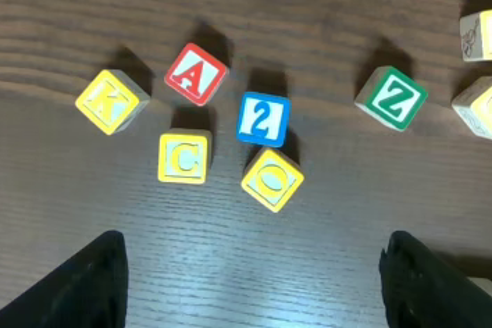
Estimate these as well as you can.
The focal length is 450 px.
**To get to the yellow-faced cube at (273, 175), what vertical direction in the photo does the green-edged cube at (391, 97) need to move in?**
Down

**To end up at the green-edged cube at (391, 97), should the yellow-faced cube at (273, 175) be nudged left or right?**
Right

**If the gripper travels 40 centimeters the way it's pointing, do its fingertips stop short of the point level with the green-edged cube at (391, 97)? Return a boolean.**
False

